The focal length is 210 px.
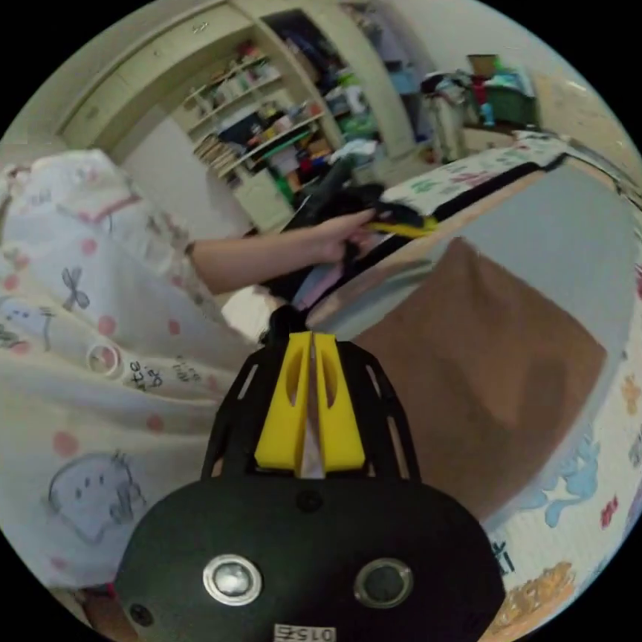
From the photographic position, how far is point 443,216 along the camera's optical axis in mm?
527

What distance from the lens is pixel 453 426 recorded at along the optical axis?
228mm

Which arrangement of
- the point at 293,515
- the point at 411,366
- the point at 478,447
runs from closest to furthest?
the point at 293,515, the point at 478,447, the point at 411,366

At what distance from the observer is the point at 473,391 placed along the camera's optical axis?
0.24m

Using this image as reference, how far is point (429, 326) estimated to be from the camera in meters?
0.33

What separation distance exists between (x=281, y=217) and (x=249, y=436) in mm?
2865

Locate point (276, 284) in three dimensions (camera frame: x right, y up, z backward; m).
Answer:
(-0.110, 0.093, -0.516)

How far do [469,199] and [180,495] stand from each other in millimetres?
828

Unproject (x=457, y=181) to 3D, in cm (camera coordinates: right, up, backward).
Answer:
(53.1, 55.6, -62.4)

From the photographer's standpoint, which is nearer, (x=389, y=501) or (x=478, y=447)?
(x=389, y=501)

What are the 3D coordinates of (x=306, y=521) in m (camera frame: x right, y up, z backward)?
(-0.003, -0.048, -0.036)

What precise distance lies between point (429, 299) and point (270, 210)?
2.62 metres

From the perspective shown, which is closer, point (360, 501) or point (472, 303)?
point (360, 501)

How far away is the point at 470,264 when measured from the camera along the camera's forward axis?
360mm

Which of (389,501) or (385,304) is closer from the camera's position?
(389,501)

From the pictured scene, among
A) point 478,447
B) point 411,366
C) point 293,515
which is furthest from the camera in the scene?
point 411,366

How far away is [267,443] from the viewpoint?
61 millimetres

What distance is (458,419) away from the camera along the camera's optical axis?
230 millimetres

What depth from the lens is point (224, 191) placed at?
95.70 inches

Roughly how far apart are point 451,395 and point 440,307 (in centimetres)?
16.1

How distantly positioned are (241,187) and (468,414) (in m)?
2.82

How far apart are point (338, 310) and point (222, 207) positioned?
3021mm

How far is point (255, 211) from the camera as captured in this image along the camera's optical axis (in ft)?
7.87
